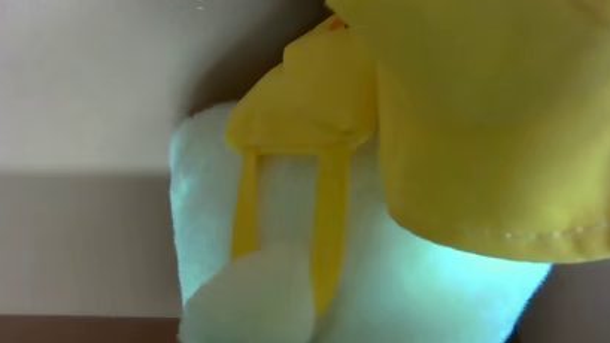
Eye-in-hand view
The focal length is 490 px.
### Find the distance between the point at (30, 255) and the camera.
6.2 in, roughly.

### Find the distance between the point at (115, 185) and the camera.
5.8 in, roughly.

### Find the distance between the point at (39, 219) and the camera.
5.9 in, roughly.

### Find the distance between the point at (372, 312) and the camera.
3.9 in, roughly.

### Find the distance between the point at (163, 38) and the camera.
5.1 in, roughly.

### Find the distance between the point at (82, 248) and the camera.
6.2 in, roughly.

